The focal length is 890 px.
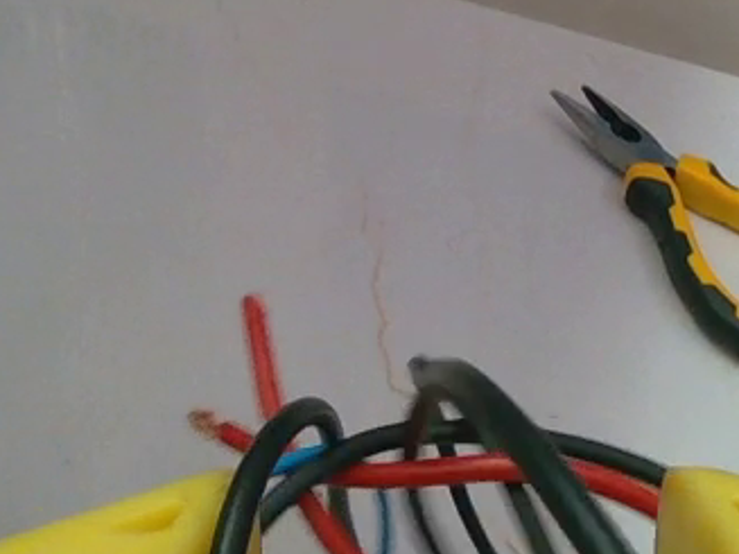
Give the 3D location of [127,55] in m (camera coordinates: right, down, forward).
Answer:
(-0.110, -0.101, 0.406)

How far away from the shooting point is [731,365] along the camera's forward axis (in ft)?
0.949

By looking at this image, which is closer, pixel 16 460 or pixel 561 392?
pixel 16 460

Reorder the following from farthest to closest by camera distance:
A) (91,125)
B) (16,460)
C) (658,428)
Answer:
(91,125) → (658,428) → (16,460)

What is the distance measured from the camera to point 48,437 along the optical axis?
0.253m

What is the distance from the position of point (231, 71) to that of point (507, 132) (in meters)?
0.128

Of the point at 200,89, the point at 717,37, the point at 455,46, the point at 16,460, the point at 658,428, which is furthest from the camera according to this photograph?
the point at 717,37

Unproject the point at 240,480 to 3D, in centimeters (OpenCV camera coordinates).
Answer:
(-1.3, 2.0, 9.3)

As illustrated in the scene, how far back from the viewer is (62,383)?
266 millimetres

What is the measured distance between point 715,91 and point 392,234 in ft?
0.679

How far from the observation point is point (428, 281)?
0.309m

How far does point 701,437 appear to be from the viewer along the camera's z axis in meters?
0.266

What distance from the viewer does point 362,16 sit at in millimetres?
452

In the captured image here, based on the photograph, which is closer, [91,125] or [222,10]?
[91,125]

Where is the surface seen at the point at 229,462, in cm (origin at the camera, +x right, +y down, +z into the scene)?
(-3.7, 5.0, 25.1)

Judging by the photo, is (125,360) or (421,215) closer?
(125,360)

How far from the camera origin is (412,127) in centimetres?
38.0

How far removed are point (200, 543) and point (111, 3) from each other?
411mm

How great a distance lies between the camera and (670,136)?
1.285 feet

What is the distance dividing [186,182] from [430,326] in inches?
4.44

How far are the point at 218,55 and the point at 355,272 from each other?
0.158m

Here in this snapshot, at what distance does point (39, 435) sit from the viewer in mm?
253

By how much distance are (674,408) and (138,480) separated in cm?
15.8
